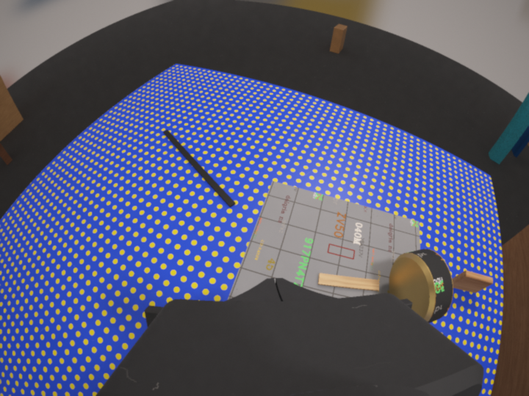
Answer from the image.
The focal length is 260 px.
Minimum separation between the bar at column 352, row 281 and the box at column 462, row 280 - 11.7 cm
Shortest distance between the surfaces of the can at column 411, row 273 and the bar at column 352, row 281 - 1.2 cm
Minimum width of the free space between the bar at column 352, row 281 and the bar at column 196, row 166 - 14.3 cm
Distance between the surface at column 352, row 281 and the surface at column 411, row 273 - 7.4 cm
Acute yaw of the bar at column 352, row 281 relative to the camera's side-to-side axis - 10°
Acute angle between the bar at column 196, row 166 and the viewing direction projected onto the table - 45°
